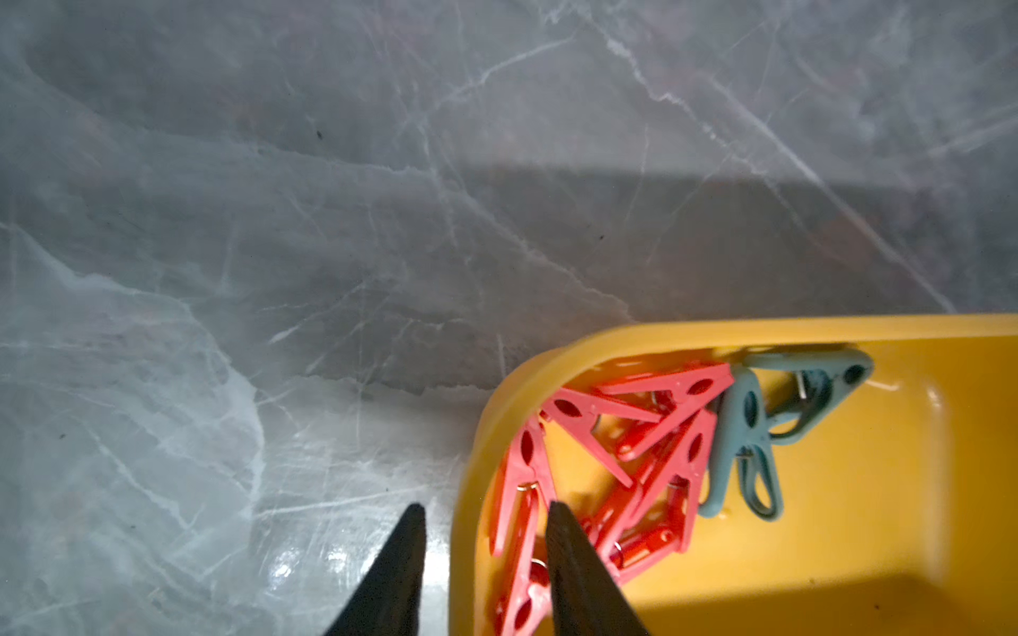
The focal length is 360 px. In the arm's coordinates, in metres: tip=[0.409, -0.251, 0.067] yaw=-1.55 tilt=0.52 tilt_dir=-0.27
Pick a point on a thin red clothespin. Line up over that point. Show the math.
Thin red clothespin: pixel (525, 469)
Where the gripper would land: (474, 455)
Offset right in the picture ≈ 0.017 m
Offset up in the picture ≈ -0.001 m
Picture right, in the arm's axes = (cos(yaw), sin(yaw)) = (cos(-1.55), sin(-1.55)) = (0.021, -1.000)
Picture up, in the arm's axes = (-sin(yaw), cos(yaw)) = (1.000, 0.021)
Move = offset right · picture right + offset up · picture up = 0.017 · (0.021, -1.000) + (-0.001) · (1.000, 0.021) = (-0.001, -0.017) m
New position = tip + move = (0.409, -0.251) + (-0.001, -0.017) = (0.408, -0.268) m
Distance to move = √((-0.001)² + (-0.017)²) = 0.017 m
Lined up before the move (within 0.02 m)? 0.017 < 0.02, so yes
